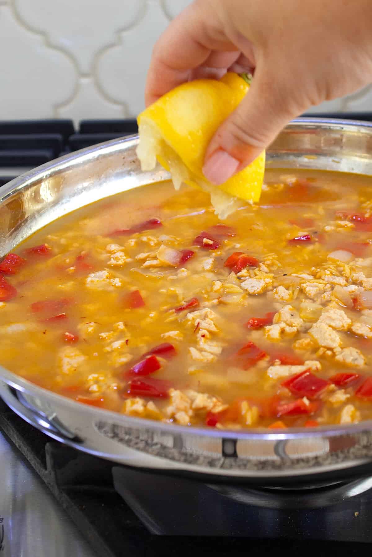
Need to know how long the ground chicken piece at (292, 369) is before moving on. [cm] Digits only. 2.5
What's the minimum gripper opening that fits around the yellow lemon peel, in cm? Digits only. 6.4
